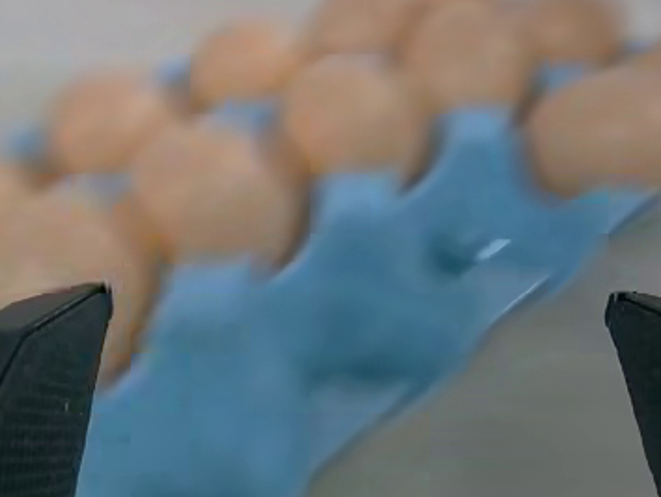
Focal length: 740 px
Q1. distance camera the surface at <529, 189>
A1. approximately 19.7 centimeters

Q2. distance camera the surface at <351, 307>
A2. approximately 16.5 centimeters

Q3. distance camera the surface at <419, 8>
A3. approximately 24.5 centimeters

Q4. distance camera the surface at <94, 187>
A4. approximately 17.2 centimeters

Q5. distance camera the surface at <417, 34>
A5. approximately 23.3 centimeters

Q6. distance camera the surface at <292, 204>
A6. approximately 17.4 centimeters

